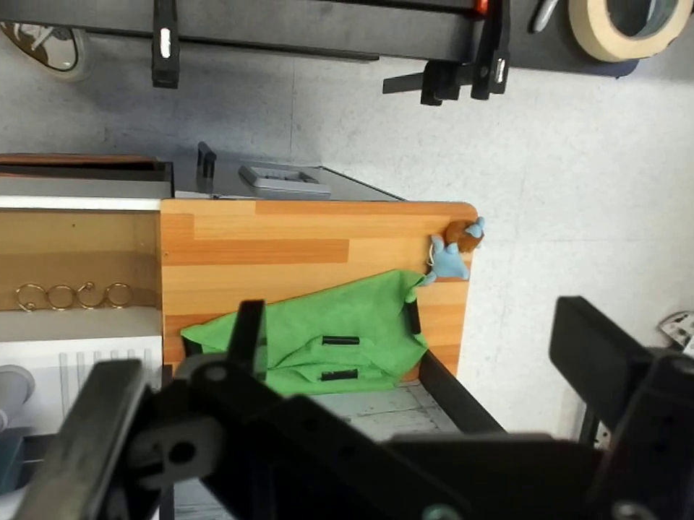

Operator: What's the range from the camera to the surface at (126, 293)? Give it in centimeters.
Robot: 68.1 cm.
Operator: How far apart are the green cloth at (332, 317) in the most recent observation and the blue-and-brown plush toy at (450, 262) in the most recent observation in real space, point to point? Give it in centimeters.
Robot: Straight line: 15.4 cm.
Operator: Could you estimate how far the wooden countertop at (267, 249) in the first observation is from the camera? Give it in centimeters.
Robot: Looks like 59.2 cm.
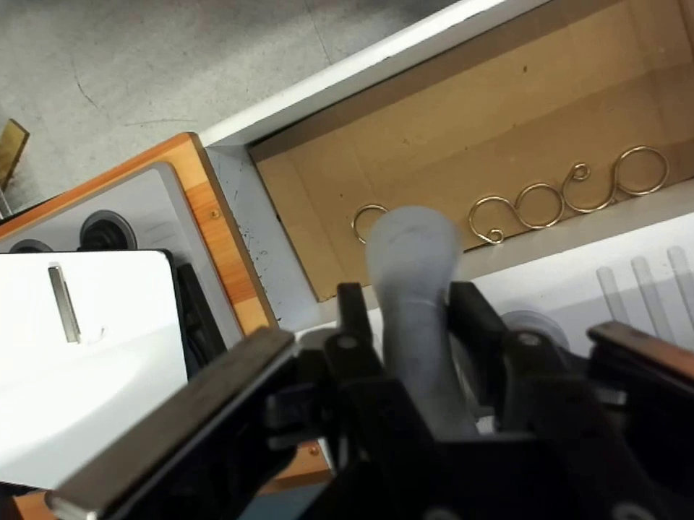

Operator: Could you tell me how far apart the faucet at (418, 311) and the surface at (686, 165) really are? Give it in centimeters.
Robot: approx 31.2 cm
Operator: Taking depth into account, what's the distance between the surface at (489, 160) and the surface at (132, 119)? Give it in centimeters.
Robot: Somewhere around 80.4 cm.
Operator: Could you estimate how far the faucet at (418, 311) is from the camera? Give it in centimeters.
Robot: Approximately 16.2 cm.
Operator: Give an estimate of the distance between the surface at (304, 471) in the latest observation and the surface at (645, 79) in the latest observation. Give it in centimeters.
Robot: roughly 35.9 cm
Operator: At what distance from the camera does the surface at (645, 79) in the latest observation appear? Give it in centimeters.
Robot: It's roughly 36.7 cm from the lens.
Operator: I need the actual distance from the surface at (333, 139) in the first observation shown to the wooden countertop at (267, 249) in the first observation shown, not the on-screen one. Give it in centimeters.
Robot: Around 60.0 cm, point to point.
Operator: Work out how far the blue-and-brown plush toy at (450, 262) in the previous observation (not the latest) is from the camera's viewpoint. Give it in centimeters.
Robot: The depth is 63.6 cm.
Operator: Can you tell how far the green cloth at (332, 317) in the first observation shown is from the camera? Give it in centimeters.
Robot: The camera is 63.0 cm from the green cloth at (332, 317) in the first observation shown.
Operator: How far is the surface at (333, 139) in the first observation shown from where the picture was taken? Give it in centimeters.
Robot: 113.5 cm from the camera.
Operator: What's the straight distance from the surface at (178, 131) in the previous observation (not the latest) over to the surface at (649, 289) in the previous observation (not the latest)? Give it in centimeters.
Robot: 129.8 cm
